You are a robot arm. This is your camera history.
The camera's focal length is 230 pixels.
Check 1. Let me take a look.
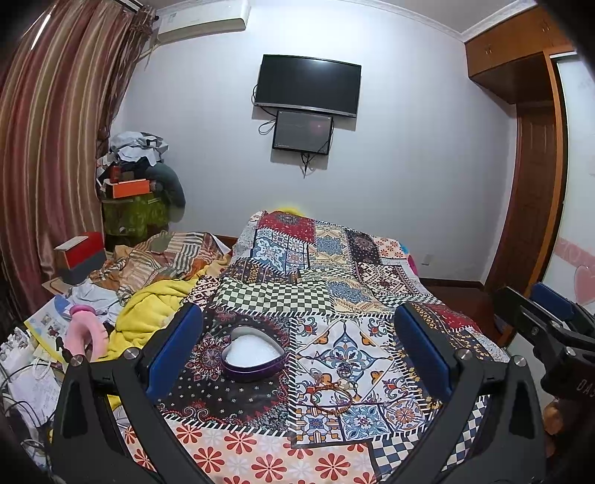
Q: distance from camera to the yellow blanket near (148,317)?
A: approx. 42.2cm
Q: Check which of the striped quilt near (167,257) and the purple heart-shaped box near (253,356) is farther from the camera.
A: the striped quilt
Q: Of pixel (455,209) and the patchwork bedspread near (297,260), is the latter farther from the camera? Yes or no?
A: no
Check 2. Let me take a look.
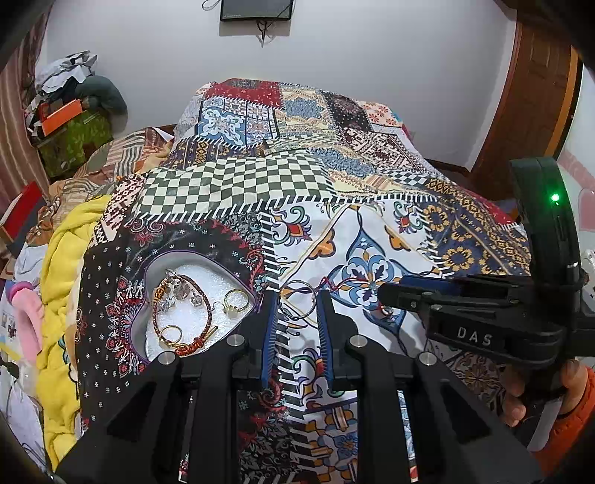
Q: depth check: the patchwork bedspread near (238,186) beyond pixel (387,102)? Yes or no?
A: no
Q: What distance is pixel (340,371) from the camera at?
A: approx. 6.4cm
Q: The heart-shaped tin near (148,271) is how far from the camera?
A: approx. 15.8cm
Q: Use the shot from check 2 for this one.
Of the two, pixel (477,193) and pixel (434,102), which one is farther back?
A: pixel (477,193)
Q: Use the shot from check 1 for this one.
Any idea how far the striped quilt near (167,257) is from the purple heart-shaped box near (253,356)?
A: approx. 87.9cm
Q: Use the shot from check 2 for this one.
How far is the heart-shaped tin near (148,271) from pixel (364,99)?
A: approx. 164.8cm
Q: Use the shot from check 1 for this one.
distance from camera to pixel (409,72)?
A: approx. 131.2cm
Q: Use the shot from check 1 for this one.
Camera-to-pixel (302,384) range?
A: approx. 30.1cm
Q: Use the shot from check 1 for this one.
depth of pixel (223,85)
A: approx. 140.8cm
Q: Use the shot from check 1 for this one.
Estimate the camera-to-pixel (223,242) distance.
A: approx. 115.3cm
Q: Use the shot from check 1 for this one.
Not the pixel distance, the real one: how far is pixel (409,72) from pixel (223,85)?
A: approx. 149.0cm
